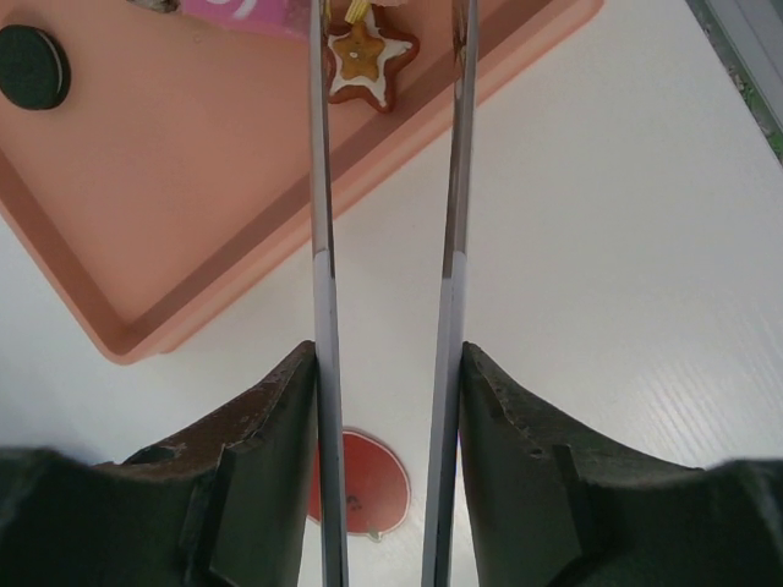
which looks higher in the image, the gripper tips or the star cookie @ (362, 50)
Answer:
The star cookie @ (362, 50)
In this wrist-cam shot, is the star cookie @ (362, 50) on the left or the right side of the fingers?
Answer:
Left
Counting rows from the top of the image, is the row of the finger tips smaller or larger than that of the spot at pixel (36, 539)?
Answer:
Smaller
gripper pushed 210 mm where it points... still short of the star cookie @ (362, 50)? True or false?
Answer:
False
